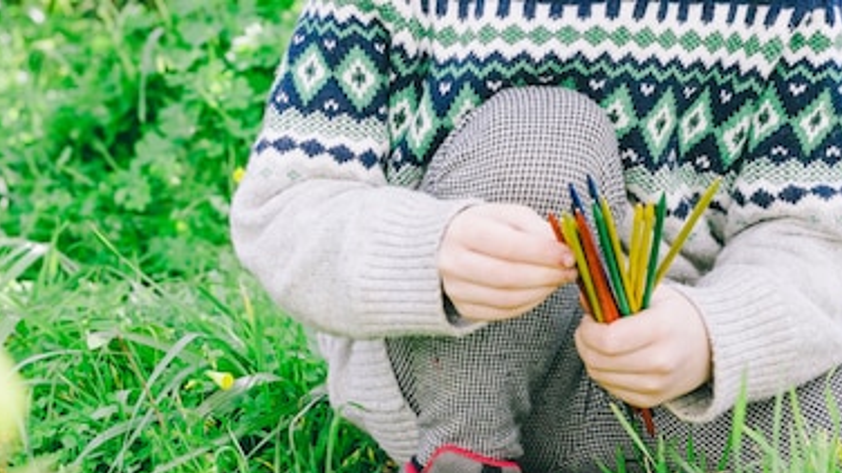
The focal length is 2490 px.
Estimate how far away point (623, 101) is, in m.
1.599
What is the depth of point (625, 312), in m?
1.488
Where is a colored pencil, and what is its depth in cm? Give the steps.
Location: (619, 265)
Edge pixels: (596, 184), (648, 433)
Span in pixels = sqrt((648 - 596)^2 + (433 - 184)^2) = 254 px
True span ≈ 14.9 cm
Depth = focal length * true span / span in pixels = 2490 * 14.9 / 254 = 146.1 cm
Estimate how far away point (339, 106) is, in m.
1.596
